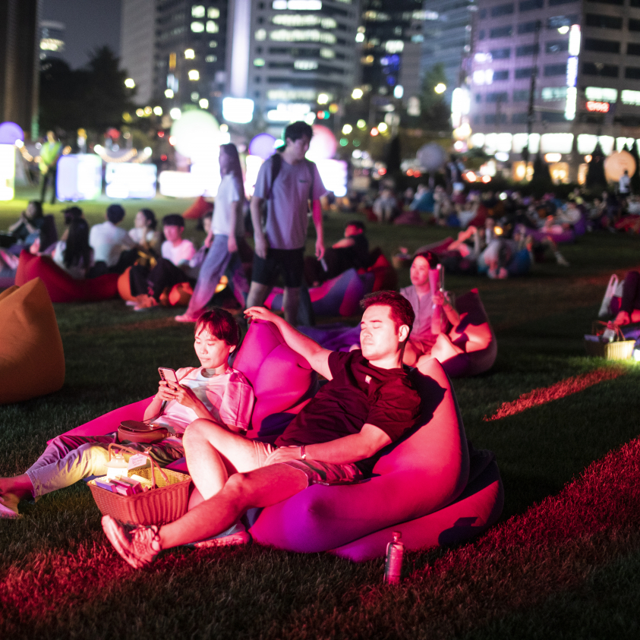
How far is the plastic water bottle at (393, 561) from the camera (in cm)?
334.4
